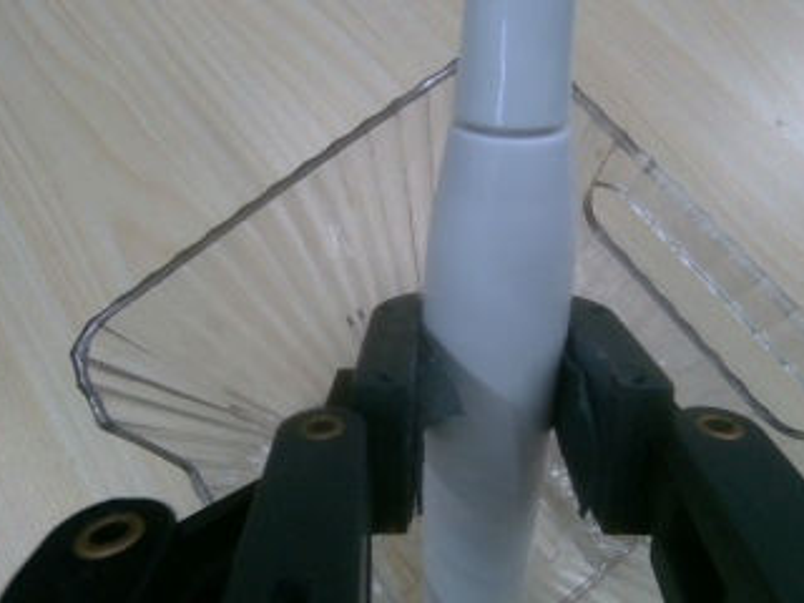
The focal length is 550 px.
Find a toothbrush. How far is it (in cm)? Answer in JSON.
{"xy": [501, 227], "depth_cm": 7.7}
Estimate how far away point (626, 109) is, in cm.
22.8
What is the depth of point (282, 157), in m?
0.22
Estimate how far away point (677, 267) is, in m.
0.20
